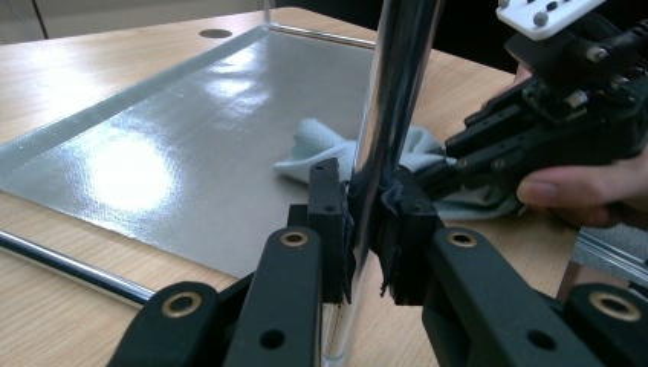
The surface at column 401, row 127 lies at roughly 8.0 centimetres from the camera.
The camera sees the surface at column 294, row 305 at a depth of 5.5 centimetres.
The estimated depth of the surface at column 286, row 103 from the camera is 34.5 centimetres.
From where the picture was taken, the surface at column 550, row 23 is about 14.0 centimetres away.
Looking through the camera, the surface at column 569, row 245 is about 21.8 centimetres away.
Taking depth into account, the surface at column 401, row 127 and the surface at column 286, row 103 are 28.0 centimetres apart.
